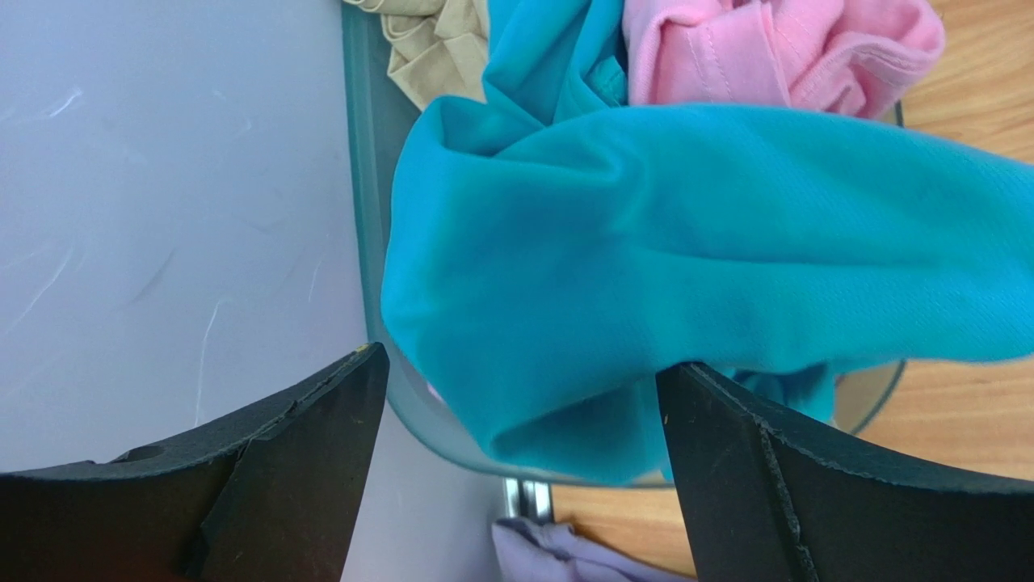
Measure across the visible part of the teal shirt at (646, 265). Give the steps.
Actual span ≈ 15.5 cm
Endpoints: (397, 165), (888, 363)
Span in the image = √((888 - 397)² + (363 - 165)²) = 529 px
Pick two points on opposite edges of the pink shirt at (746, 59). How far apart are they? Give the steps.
Actual span ≈ 9.5 cm
Endpoints: (629, 59), (938, 59)
Span in the image = 938 - 629 = 309 px
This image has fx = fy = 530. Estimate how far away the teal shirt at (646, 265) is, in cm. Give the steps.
Distance = focal length · actual span / span in the image = 530 · 15.5 / 529 = 15.5 cm
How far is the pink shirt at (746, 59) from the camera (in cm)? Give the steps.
Distance = focal length · actual span / span in the image = 530 · 9.5 / 309 = 16.3 cm
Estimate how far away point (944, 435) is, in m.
0.238
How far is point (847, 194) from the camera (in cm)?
13.7
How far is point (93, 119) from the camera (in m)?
0.184
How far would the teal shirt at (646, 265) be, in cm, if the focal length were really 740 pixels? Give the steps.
Distance = focal length · actual span / span in the image = 740 · 15.5 / 529 = 21.7 cm
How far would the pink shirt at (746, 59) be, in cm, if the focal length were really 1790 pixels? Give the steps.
Distance = focal length · actual span / span in the image = 1790 · 9.5 / 309 = 55.0 cm
